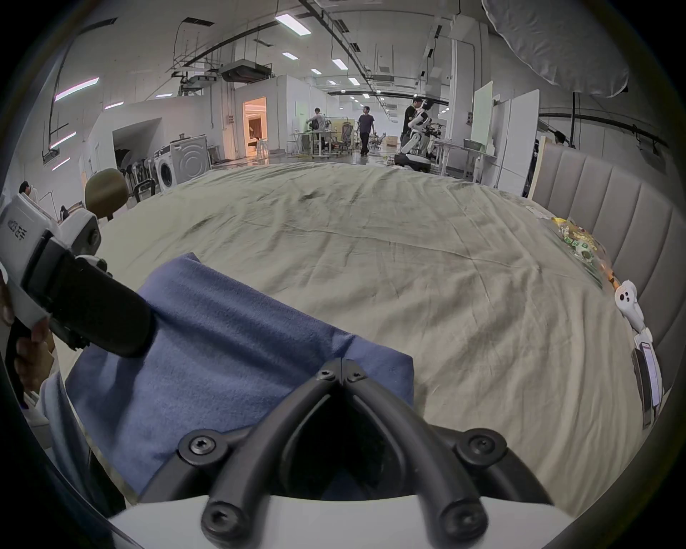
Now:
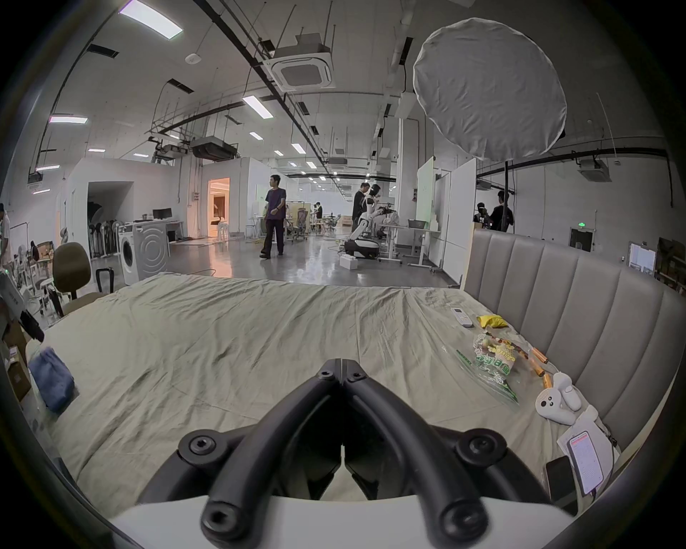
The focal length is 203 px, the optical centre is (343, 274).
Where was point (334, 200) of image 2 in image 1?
[378, 120]
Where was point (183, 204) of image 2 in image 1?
[218, 129]
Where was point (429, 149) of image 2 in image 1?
[486, 74]
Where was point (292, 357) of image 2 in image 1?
[394, 200]
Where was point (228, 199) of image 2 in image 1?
[265, 118]
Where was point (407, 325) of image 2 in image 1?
[493, 203]
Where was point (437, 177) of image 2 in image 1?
[495, 103]
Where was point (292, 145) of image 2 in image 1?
[332, 61]
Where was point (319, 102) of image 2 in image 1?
[360, 20]
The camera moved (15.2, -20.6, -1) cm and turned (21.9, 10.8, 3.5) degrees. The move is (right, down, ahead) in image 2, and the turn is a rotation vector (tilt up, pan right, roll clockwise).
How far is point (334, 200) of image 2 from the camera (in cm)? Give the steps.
Same point in image 1: (378, 120)
Lens distortion: too large to triangulate
Estimated depth ≈ 697.1 cm
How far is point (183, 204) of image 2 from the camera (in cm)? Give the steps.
Same point in image 1: (218, 129)
Lens distortion: too large to triangulate
Estimated depth ≈ 547.4 cm
